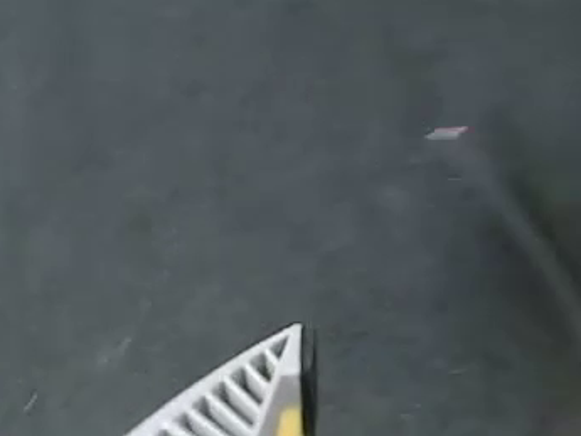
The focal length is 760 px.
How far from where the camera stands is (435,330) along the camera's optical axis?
7.18 inches

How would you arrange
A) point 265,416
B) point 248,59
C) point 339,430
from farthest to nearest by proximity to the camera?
point 248,59
point 339,430
point 265,416

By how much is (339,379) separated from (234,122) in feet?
0.237

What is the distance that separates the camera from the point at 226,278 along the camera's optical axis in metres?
0.196

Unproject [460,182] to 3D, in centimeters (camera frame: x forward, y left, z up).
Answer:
(18.7, -4.2, 0.9)

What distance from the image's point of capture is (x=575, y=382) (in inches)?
6.82

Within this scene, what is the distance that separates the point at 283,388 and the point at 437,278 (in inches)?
3.33

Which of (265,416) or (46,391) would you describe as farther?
(46,391)

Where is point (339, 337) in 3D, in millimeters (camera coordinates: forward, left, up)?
(187, -12, -29)

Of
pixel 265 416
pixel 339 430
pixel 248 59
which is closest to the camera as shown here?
pixel 265 416

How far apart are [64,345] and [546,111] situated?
5.36 inches

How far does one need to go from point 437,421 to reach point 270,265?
56mm

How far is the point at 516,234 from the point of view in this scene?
0.598 ft

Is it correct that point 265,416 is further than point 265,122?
No

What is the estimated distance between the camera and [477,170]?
0.187 metres

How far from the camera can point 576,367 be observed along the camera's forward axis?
17.4cm

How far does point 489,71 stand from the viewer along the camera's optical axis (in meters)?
0.191

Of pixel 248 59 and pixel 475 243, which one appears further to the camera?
pixel 248 59

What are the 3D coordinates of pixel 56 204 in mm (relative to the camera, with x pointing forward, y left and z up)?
(211, 62, 4)

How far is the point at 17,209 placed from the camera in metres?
0.213

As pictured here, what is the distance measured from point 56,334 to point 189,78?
7.6 cm

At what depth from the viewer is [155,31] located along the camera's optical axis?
21.5 cm

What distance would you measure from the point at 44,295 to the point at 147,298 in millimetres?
28
